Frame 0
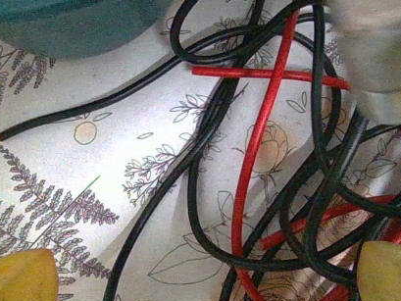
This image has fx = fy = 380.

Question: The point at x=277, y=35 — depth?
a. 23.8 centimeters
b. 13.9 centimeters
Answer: b

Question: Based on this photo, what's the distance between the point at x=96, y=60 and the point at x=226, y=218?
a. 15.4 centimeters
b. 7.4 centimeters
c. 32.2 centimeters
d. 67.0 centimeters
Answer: b

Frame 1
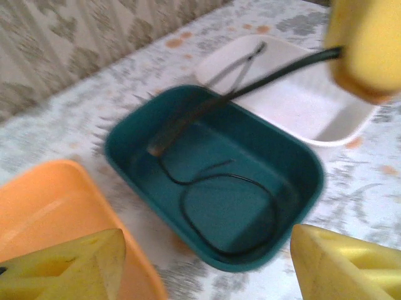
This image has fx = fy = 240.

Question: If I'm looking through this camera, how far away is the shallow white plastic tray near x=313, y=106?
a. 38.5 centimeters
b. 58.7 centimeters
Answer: a

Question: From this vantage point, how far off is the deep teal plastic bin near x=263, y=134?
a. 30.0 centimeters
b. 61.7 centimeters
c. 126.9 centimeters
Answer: a

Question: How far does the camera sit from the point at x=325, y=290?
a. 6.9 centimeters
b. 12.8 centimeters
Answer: a

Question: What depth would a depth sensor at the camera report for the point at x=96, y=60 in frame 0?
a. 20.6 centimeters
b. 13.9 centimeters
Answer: b

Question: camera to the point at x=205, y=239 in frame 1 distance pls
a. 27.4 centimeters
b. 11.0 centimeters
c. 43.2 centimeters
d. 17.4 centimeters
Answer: a

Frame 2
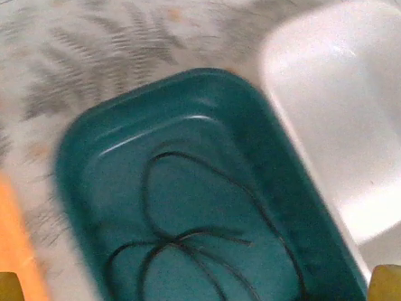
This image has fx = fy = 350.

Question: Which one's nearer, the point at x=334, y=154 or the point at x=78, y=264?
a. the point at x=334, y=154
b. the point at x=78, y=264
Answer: b

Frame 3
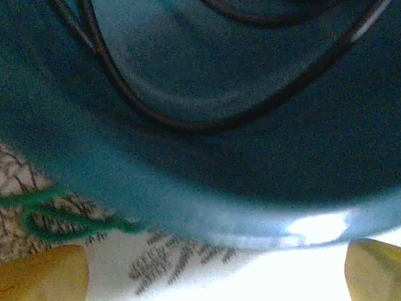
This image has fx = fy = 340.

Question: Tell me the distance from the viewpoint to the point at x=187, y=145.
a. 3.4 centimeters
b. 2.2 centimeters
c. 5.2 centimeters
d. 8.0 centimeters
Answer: d

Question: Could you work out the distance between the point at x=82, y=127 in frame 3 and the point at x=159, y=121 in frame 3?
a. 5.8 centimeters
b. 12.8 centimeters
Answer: a

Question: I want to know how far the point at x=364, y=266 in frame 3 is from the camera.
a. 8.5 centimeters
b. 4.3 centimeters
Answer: a

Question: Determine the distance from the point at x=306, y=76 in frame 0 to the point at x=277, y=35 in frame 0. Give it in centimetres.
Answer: 1.9 centimeters.

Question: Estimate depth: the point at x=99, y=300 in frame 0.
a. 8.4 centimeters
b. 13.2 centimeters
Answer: b

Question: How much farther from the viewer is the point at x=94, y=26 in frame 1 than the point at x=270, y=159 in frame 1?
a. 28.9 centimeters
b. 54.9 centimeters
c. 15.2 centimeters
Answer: c

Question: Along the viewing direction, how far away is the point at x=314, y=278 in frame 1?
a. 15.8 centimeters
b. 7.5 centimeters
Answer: b

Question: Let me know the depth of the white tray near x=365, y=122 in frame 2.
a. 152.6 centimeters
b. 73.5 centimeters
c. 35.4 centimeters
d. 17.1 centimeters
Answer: c

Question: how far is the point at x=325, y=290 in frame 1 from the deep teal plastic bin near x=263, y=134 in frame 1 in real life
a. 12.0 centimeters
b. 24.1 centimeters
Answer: b

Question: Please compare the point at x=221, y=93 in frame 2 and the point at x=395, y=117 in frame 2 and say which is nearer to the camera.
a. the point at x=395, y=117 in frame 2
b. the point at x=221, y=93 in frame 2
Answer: b

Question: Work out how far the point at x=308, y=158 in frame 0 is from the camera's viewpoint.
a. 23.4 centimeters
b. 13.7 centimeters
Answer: b

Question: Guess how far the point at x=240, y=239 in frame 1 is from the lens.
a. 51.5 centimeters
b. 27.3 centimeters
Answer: b

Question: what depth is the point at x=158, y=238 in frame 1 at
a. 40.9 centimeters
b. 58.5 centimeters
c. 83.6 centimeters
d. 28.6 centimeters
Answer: d

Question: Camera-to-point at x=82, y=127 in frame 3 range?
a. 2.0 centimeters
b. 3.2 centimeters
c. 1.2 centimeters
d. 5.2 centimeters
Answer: b

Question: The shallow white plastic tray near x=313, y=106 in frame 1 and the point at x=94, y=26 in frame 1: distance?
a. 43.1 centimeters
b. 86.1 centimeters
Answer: a

